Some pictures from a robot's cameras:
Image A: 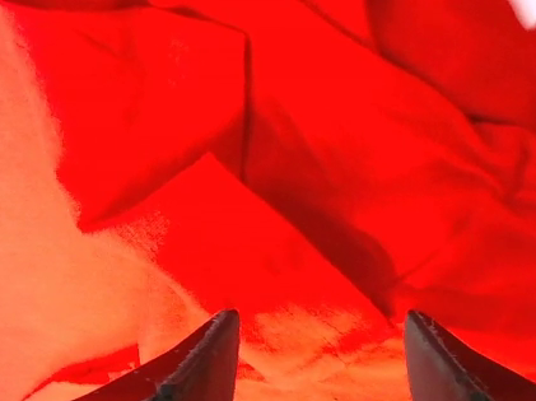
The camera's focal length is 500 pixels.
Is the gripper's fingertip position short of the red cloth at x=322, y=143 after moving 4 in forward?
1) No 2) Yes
1)
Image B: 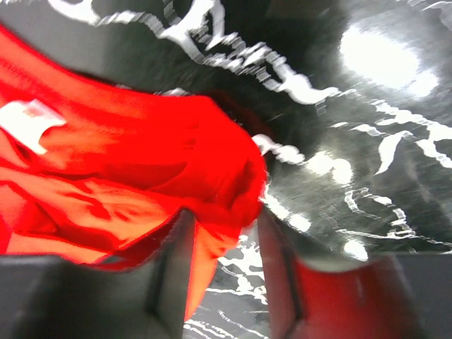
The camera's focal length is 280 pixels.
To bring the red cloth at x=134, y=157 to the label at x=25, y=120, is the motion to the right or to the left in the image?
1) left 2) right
1)
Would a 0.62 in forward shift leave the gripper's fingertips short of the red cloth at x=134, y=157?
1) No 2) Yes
2)
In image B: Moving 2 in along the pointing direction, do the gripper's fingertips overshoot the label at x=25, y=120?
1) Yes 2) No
1)
